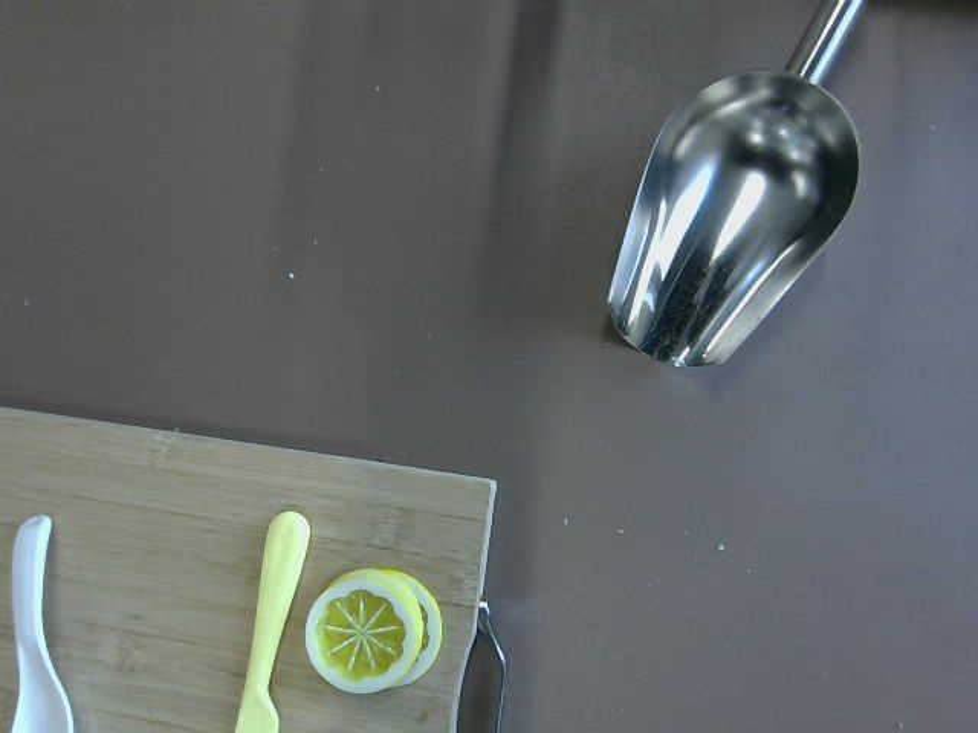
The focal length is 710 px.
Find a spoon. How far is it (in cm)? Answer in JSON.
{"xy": [752, 171], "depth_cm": 35.6}
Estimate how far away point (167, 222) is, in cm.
41.7
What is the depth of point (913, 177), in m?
0.373
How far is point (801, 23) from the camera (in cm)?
38.6
